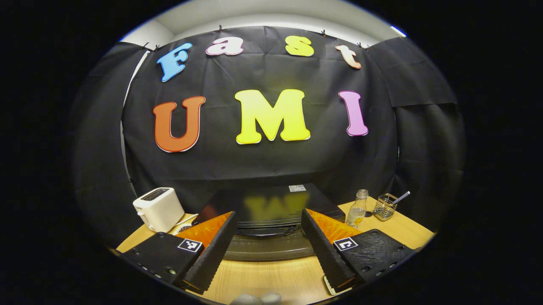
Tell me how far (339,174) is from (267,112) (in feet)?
1.61

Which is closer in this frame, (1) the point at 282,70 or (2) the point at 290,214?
(2) the point at 290,214

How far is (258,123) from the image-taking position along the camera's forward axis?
1.869ft

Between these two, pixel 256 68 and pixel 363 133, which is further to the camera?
pixel 363 133

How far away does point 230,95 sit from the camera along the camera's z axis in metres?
0.54

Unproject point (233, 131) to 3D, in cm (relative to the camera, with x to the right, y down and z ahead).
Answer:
(-15.9, -11.5, 55.5)

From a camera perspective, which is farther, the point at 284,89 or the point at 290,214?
the point at 284,89

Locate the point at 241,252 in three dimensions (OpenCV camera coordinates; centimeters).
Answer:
(-7.2, 27.8, 25.1)

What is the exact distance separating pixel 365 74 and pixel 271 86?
0.69m

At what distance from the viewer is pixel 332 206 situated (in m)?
0.25

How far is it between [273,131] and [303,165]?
8.60 inches

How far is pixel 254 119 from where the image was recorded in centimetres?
56.4

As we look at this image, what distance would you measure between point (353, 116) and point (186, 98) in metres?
0.86

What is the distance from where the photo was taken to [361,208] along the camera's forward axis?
11.70 inches

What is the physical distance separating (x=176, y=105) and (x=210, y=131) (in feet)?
0.84

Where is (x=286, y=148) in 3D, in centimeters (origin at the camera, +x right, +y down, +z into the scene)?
(6.9, -3.1, 58.5)

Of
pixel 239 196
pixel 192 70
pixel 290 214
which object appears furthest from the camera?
pixel 192 70

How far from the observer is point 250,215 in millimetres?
253

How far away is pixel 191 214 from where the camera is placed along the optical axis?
53.5 cm

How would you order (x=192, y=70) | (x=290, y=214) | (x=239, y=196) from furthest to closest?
1. (x=192, y=70)
2. (x=239, y=196)
3. (x=290, y=214)

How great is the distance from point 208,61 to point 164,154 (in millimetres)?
592

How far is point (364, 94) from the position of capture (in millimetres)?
591

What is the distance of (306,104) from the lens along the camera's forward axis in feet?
1.92
